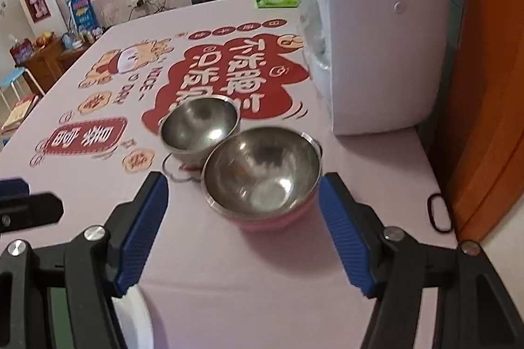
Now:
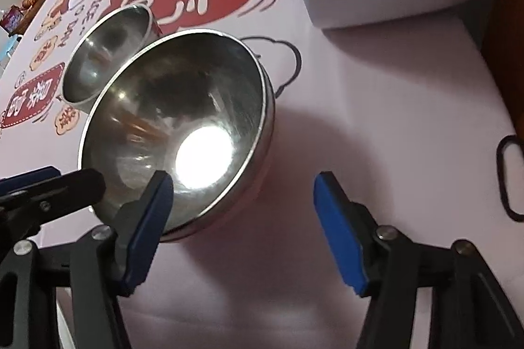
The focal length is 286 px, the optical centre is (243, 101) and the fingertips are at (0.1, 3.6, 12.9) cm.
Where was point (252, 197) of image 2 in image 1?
[298, 215]
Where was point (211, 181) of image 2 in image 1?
[277, 206]
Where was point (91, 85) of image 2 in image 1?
[181, 141]
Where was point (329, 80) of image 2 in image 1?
[338, 163]
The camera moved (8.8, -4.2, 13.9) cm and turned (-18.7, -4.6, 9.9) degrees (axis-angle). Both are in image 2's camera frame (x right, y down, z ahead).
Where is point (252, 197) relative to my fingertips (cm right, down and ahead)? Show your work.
Same point in image 1: (298, 215)
Lens distortion: too large to triangulate
Depth ≈ 12.8 cm
Right of the camera ≈ 0.4 cm
Down from the camera ≈ 4.5 cm
From the fingertips = (right, down, depth) - fingertips = (0.4, 4.5, 12.8) - (0.1, 3.6, 12.9) = (0.3, 0.9, -0.1) cm
Between the fingers? yes
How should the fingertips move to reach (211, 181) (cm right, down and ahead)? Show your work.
Same point in image 1: (277, 206)
Lens distortion: small
Corrected for the turn = (277, 206) rotated by (18.7, 4.6, -9.9) degrees = (307, 101)
Shift in x = 307 - 211 = 96 px
Pixels from centre = 307 - 243 = 64 px
Depth = (focal length · move right - pixels from centre · move ahead) / shift = (286 · 8.8 - 64 · 13.9) / 96 = (2516.8 - 889.6) / 96 = 1627.2 / 96 = 16.9 cm
Right of the camera ≈ -2.0 cm
Down from the camera ≈ 5.0 cm
From the fingertips = (right, down, depth) - fingertips = (-2.0, 5.0, 16.9) - (0.1, 3.6, 12.9) = (-2.1, 1.4, 4.0) cm
Between the fingers? no
